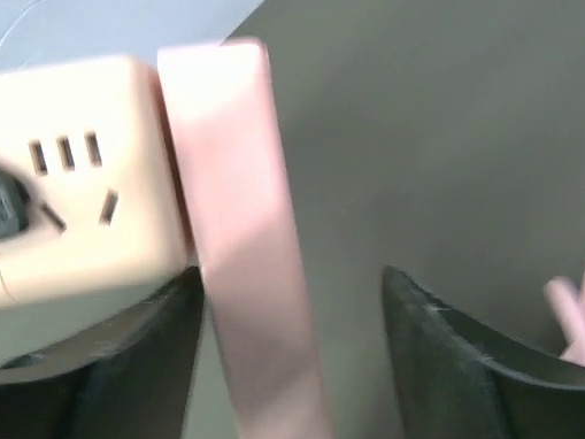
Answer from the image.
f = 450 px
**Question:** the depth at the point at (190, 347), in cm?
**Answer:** About 12.8 cm.

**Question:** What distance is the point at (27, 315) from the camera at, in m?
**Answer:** Approximately 0.417 m.

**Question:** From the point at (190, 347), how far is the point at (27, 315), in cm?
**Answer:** The distance is about 36.4 cm.

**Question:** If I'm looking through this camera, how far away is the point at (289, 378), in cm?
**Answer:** Close to 11.9 cm.

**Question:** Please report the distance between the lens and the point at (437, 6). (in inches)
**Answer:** Roughly 11.5 in.

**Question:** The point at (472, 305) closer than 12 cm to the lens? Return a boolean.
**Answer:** False

